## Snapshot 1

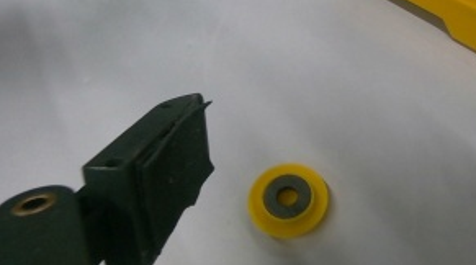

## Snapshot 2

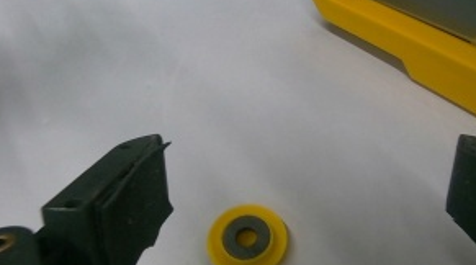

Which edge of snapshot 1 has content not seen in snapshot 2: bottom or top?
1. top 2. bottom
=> 2
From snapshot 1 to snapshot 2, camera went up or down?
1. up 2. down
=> 1
